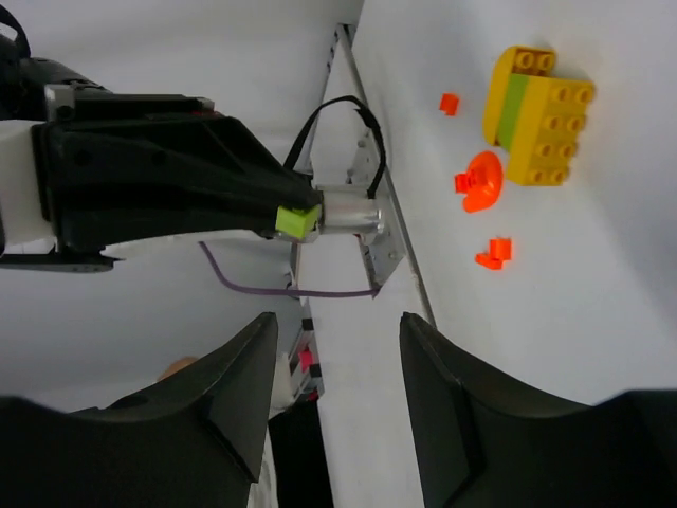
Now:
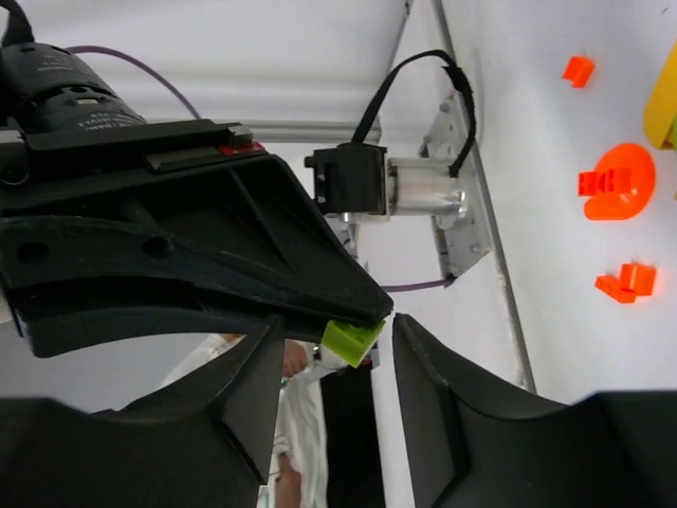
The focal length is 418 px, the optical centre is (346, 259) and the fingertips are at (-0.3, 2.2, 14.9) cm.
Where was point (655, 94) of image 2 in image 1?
[487, 107]
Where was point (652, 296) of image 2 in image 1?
[511, 260]
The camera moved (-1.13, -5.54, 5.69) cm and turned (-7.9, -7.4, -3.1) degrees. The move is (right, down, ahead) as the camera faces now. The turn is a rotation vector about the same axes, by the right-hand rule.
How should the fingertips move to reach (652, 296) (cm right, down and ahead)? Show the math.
In image 1: (511, 260)
Lens distortion: small
Without the rotation = (511, 260) rotated by (7.9, 7.4, 3.1) degrees = (580, 211)
Disparity in y = 211 - 296 = -85 px
Pixels from centre = 211 - 259 = -48 px
Depth = (focal length * move down - pixels from centre * move ahead) / disparity = (418 * (-5.54) - (-48) * 5.69) / (-85) = (-2315.72 - (-273.12)) / (-85) = -2042.6 / (-85) = 24.0 cm
Right of the camera: about 17.8 cm
Down from the camera: about 2.2 cm
Offset = (right, down, depth) - fingertips = (17.8, 2.2, 24.0) - (-0.3, 2.2, 14.9) = (18.1, 0.0, 9.1) cm
Between the fingers? no
